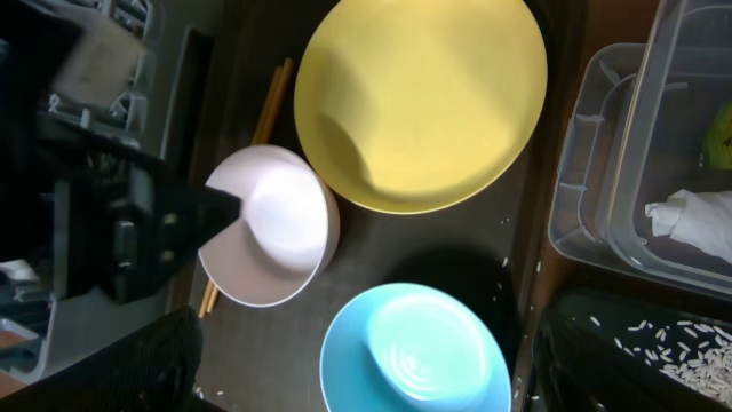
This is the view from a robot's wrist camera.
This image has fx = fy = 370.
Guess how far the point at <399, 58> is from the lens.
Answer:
Approximately 0.290 metres.
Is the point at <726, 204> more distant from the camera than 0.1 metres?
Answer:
Yes.
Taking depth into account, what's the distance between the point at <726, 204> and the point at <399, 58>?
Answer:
Approximately 0.221 metres.
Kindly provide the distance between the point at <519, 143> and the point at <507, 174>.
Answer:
Approximately 0.024 metres.
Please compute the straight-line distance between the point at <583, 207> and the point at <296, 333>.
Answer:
Approximately 0.235 metres.
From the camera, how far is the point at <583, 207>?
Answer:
Approximately 0.237 metres.
